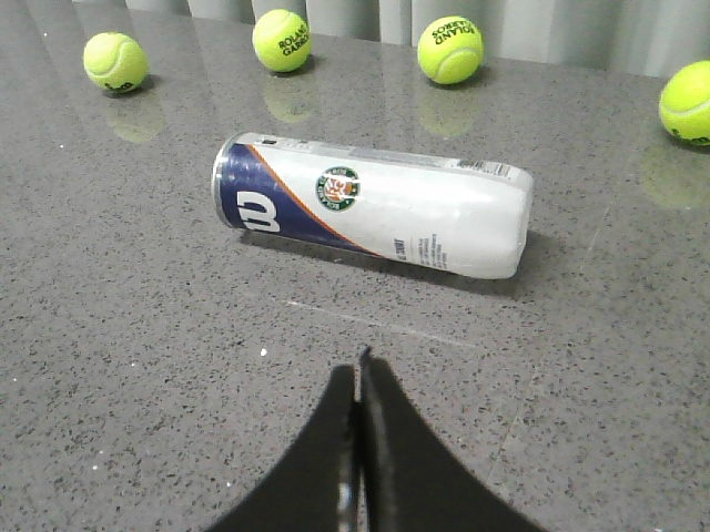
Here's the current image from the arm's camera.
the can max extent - 8.3 inches.
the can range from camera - 12.8 inches.
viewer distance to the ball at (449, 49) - 21.7 inches.
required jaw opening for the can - 2.7 inches.
